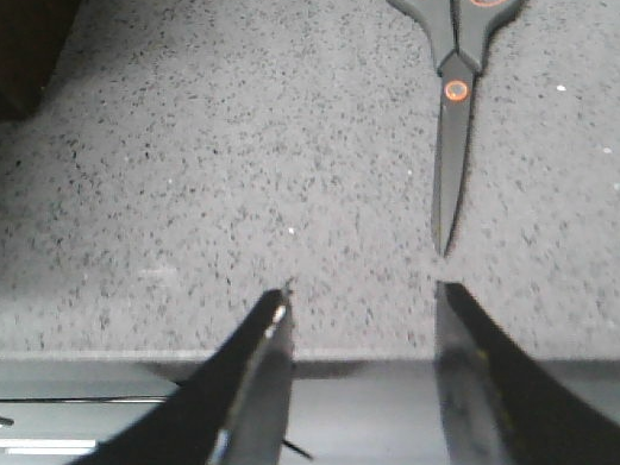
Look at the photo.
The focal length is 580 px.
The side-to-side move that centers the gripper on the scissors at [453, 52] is 5 cm to the right.
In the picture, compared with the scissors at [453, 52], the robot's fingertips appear lower.
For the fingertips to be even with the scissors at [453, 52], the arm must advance 19 cm.
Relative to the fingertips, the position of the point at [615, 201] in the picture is higher.
